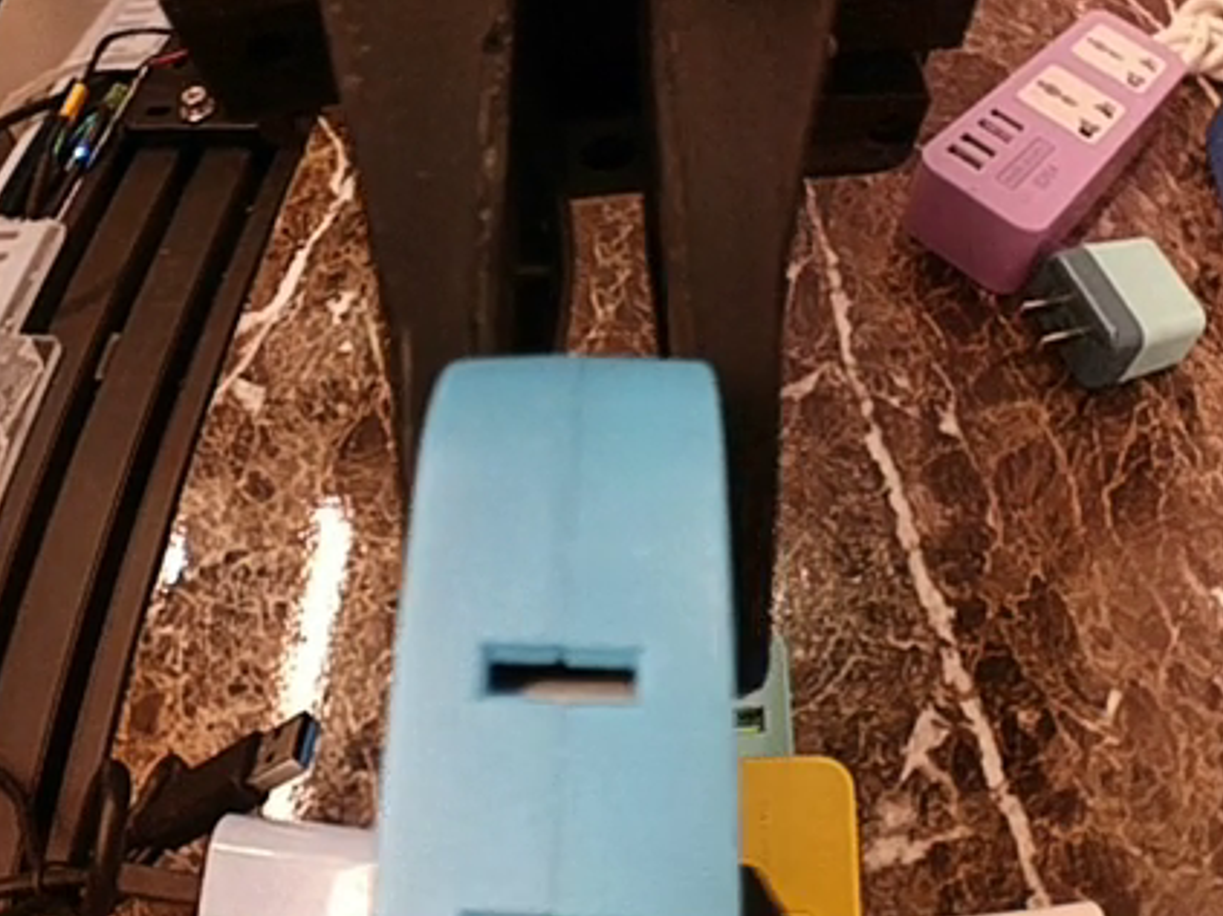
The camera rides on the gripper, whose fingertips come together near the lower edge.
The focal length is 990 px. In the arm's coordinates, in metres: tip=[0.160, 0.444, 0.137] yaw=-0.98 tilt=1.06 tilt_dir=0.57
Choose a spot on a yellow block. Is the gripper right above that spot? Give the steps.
Yellow block: pixel (799, 816)
Spot straight below the gripper: (598, 909)
Error right in the image ≈ 0.029 m
Error up in the image ≈ 0.017 m
Image right, in the arm's axes = (cos(yaw), sin(yaw)) = (cos(-0.98), sin(-0.98)) = (0.557, -0.830)
Image up, in the arm's axes = (-sin(yaw), cos(yaw)) = (0.830, 0.557)
Move = error right × image right + error up × image up = 0.029 × (0.557, -0.830) + 0.017 × (0.830, 0.557) = (0.030, -0.015) m
Goal = tip + move = (0.160, 0.444) + (0.030, -0.015) = (0.190, 0.429) m
Distance to move = √(0.030² + (-0.015)²) = 0.034 m
Lined up (within 0.02 m)? 0.034 ≥ 0.02, so no
